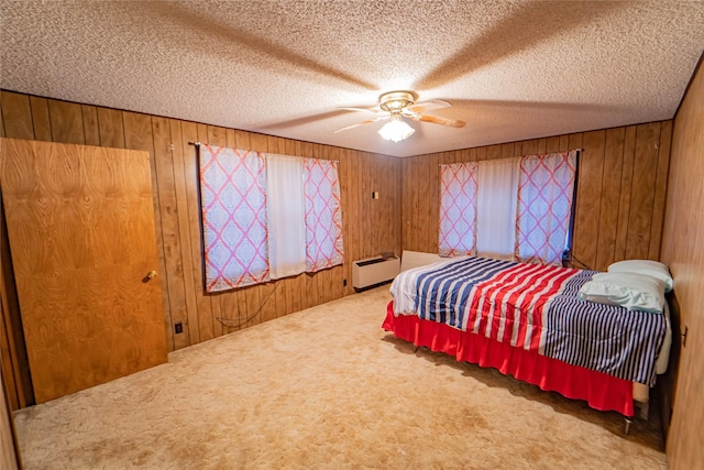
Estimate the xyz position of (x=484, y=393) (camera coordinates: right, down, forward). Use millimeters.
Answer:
(1029, 1229, 2303)

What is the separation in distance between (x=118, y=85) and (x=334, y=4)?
1.79m

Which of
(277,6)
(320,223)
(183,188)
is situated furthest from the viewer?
(320,223)

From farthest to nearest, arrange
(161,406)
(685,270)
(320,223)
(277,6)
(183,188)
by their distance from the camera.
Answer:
1. (320,223)
2. (183,188)
3. (161,406)
4. (685,270)
5. (277,6)

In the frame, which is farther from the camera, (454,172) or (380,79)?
(454,172)

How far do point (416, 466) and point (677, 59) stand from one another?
9.24 feet

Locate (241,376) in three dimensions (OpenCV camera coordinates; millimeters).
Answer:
(-956, 1227, 2566)

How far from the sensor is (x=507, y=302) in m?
2.36

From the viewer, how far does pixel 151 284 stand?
2691 mm

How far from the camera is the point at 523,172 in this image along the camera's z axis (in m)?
4.04

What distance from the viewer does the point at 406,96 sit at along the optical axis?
2.28 m

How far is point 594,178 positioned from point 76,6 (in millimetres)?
4728

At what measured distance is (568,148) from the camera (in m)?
3.73

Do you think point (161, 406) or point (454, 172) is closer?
point (161, 406)

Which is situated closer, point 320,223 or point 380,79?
point 380,79

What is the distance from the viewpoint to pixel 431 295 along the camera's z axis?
9.12 feet

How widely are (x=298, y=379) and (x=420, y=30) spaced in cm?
260

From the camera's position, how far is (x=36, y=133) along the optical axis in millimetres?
2275

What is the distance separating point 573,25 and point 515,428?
2.34 meters

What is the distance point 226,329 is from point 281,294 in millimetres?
775

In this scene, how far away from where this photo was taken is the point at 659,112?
9.32 feet

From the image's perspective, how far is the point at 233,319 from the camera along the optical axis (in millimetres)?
3488

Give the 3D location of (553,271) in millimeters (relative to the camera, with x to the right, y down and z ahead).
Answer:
(2220, 399, 3264)
